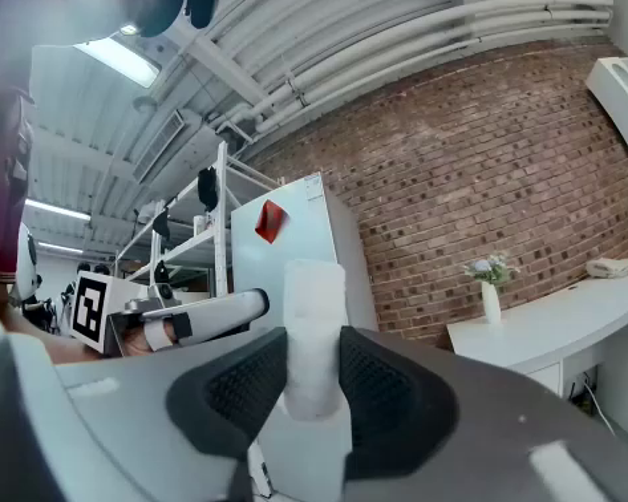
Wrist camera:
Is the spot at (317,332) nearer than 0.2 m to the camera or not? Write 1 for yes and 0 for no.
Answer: 1
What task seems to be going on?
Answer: A gripper is holding a whitish object between its black jaws.
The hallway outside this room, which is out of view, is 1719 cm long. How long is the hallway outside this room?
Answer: 1719 cm
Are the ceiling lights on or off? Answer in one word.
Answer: On
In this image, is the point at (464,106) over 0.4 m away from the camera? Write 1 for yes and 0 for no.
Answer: 1
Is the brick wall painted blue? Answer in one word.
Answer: No
